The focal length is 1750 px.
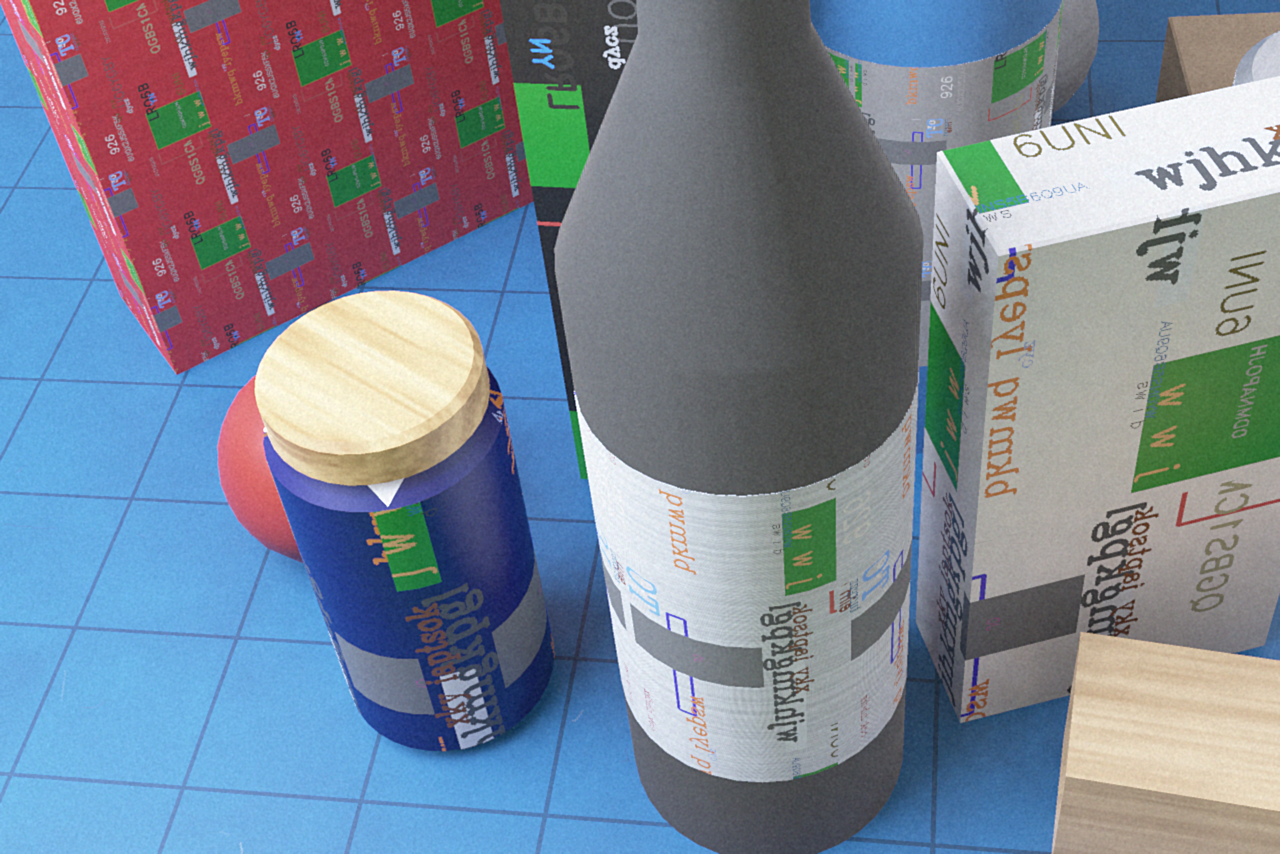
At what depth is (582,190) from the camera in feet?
1.14

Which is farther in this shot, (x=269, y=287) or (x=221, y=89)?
(x=269, y=287)

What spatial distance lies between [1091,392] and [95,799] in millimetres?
301

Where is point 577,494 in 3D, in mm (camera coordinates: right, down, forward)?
(-20, 22, 565)

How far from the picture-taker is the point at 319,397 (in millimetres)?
419

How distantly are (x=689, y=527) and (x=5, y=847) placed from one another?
245mm

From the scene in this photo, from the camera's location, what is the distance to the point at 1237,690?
436 mm

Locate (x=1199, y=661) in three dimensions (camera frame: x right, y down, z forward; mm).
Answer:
(142, 59, 443)

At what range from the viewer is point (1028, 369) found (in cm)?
39.3

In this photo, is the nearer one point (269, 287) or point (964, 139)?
point (964, 139)

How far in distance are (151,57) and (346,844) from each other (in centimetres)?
24.7

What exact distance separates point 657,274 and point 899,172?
0.17 m

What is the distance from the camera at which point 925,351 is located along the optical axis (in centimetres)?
53.0

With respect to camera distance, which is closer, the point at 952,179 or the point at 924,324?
the point at 952,179

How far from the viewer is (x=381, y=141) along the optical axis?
610 mm

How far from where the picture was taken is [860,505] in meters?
0.37

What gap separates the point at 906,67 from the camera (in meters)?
0.46
